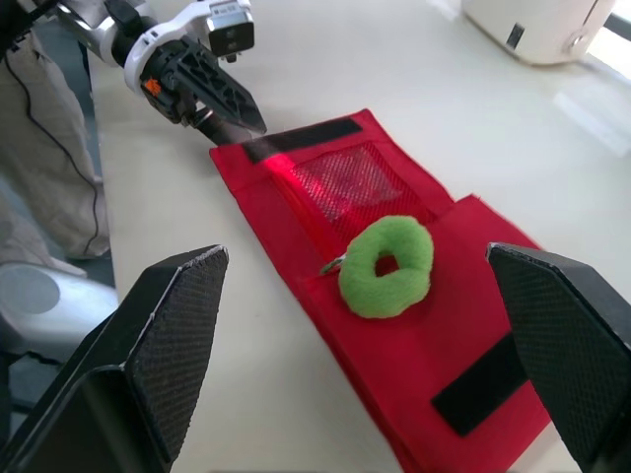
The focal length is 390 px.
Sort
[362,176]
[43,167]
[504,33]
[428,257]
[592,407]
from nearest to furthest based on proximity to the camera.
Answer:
[592,407], [428,257], [362,176], [504,33], [43,167]

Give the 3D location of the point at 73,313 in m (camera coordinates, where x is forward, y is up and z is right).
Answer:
(0.424, -0.085, -0.271)

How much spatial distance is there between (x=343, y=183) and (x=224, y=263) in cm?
25.0

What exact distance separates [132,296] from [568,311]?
7.9cm

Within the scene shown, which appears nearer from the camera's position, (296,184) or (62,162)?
(296,184)

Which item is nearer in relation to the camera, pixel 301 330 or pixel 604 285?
pixel 604 285

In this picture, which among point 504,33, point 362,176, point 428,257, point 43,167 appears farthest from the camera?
point 43,167

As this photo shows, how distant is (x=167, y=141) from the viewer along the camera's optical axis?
1.207 ft

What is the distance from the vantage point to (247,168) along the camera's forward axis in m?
0.341

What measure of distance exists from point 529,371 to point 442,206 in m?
0.271

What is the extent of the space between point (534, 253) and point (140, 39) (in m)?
0.341

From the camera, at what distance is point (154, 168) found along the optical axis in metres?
0.346

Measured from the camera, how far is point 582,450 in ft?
0.219

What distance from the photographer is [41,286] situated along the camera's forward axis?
1.358 feet

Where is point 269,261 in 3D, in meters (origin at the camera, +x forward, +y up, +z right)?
(0.297, -0.018, -0.036)

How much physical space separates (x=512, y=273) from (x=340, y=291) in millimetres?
169

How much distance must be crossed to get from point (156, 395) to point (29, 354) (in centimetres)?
42.7

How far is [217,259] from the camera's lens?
0.094m

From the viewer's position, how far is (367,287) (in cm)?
23.9

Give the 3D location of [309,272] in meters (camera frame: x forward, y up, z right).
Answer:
(0.284, -0.026, -0.006)

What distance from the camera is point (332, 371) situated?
24.8 centimetres

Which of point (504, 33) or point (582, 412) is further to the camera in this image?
point (504, 33)

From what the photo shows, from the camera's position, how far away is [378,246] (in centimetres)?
25.5
